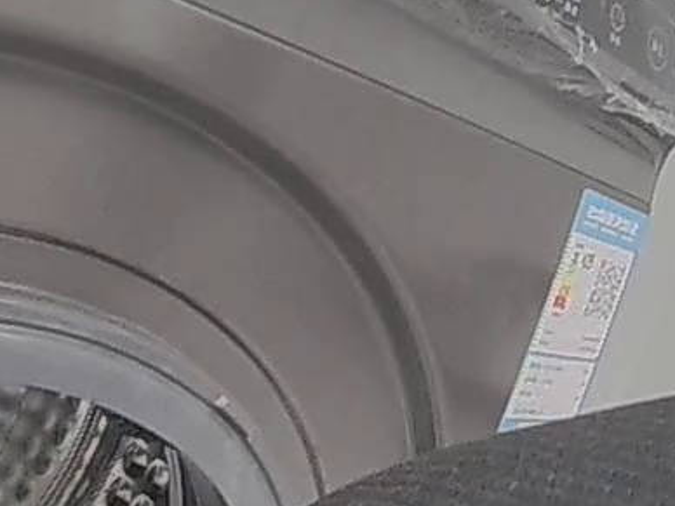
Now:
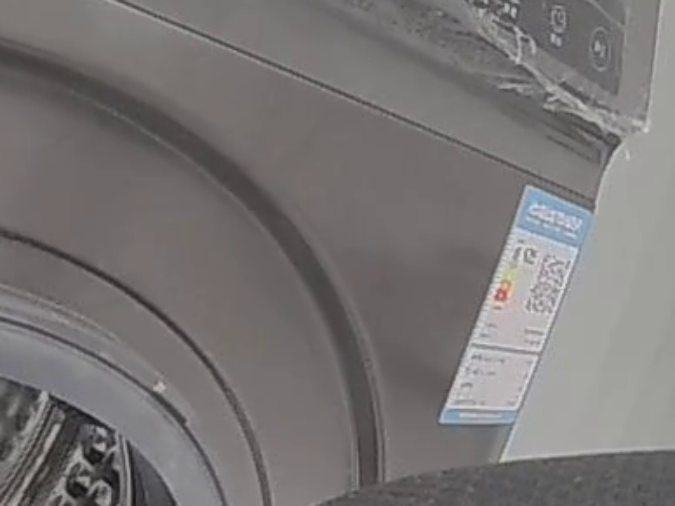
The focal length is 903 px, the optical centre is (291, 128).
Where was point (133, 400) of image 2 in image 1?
[194, 415]
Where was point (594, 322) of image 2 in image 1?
[627, 328]
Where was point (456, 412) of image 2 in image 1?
[515, 422]
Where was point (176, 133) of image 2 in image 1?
[240, 137]
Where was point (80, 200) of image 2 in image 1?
[142, 208]
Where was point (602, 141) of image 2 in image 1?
[659, 143]
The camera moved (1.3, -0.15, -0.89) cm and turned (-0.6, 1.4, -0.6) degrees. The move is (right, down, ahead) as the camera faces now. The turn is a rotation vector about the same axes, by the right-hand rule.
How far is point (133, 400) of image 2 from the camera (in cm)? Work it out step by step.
Same point in image 1: (194, 415)
Lens distortion: too large to triangulate
Depth by eye ≈ 27.6 cm
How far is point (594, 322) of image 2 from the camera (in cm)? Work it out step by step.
Same point in image 1: (627, 328)
Lens distortion: too large to triangulate
Depth by eye ≈ 158.9 cm
